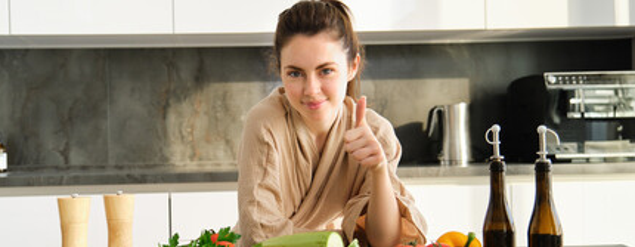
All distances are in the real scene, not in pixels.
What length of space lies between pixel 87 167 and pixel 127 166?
19cm

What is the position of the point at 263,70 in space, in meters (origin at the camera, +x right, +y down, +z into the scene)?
(-0.26, -0.26, 3.67)

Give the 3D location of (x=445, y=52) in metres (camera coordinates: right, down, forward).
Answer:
(0.63, -0.35, 3.77)

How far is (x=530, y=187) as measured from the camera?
312 centimetres

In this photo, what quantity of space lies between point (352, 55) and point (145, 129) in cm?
200

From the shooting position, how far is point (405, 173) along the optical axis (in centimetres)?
305

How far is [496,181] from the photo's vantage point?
4.51ft

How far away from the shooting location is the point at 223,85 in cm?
364

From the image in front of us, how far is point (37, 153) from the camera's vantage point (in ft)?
11.6

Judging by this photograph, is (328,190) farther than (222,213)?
No

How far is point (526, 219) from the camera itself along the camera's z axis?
3116 mm

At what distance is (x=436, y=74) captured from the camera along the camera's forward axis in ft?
12.4

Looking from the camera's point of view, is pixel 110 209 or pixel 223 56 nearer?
pixel 110 209

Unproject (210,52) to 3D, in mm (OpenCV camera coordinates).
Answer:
(-518, -343, 3643)

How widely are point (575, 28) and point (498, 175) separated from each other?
2.32m

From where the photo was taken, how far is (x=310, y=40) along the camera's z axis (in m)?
1.72

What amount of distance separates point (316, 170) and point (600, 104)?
5.99 feet

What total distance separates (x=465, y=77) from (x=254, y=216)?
232cm

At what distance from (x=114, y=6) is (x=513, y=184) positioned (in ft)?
5.97

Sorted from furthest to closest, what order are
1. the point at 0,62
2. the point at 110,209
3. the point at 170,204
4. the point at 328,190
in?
the point at 0,62, the point at 170,204, the point at 328,190, the point at 110,209

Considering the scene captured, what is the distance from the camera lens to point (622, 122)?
329 centimetres

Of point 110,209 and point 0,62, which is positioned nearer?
point 110,209

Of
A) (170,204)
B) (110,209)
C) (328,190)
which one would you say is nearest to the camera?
(110,209)
